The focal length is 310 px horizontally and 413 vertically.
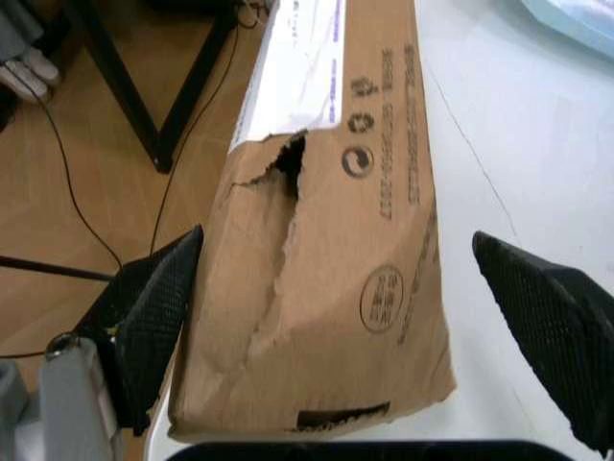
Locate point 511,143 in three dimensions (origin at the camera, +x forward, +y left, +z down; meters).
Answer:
(0.209, -0.140, -0.044)

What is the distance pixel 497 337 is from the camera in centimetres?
16.2

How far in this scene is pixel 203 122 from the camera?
1343mm

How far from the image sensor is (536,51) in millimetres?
240

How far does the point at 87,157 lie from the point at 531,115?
1.558 metres

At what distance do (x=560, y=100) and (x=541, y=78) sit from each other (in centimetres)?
1.9

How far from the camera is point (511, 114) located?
8.62 inches

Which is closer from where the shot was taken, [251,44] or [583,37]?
[583,37]

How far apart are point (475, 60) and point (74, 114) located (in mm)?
1723

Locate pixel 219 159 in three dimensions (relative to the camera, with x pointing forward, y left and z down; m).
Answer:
(1.254, 0.346, -0.213)

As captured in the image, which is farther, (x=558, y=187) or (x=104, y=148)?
(x=104, y=148)

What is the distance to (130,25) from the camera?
1.673 metres

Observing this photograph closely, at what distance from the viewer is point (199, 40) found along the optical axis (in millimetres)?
1570

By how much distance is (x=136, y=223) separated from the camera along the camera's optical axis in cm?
116.8

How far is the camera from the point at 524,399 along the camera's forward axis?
0.492 ft

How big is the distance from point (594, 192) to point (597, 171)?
14 mm

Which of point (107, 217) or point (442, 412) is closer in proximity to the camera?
point (442, 412)

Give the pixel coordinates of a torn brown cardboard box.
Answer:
[335, 241]
